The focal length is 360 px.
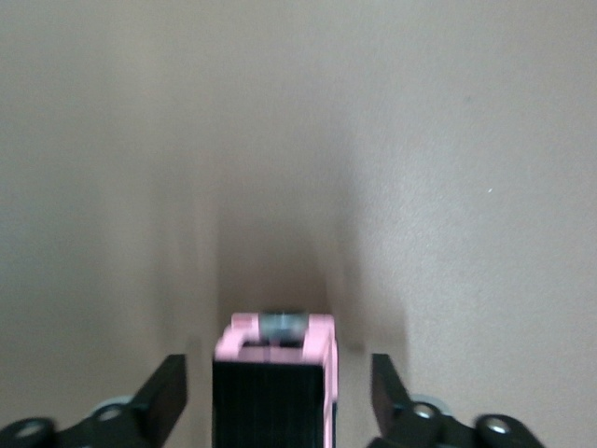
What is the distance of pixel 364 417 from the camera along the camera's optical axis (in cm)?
17.4

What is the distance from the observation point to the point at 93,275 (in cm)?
18.8

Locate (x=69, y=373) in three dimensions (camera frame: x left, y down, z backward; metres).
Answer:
(0.122, 0.077, -0.189)

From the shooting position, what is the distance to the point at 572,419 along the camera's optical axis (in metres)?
0.17

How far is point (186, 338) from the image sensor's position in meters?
0.18

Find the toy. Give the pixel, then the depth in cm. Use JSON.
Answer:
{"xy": [276, 377], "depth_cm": 12.5}

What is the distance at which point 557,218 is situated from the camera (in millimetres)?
166

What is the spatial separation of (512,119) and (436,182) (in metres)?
0.05

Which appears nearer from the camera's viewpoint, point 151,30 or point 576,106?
point 576,106

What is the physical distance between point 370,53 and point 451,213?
87 mm

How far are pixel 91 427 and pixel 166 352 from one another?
0.08 m

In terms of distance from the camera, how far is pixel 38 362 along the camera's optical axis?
0.625 feet

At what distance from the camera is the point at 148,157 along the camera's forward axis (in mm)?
186

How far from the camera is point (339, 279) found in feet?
0.58

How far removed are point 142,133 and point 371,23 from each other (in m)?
0.13

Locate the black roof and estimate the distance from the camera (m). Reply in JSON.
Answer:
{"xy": [270, 403], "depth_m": 0.125}

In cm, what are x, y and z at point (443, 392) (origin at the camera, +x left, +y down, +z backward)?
(-6.8, 7.8, -17.1)

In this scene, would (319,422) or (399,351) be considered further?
(399,351)
